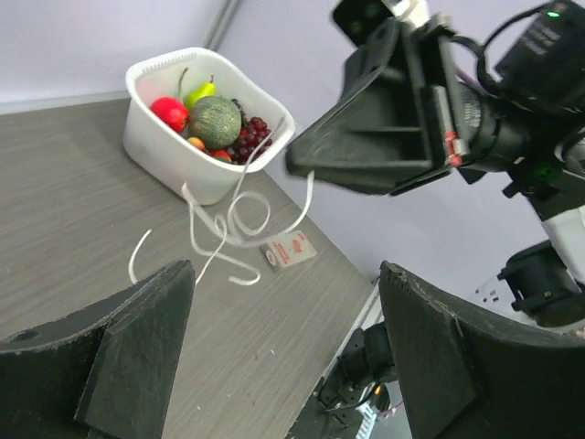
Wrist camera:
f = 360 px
For the small tag at [289, 249] to get to the basket at [153, 145], it must be dragged across the image to the left.
Looking at the image, the small tag at [289, 249] is positioned relative to the basket at [153, 145] in this vertical direction: down.
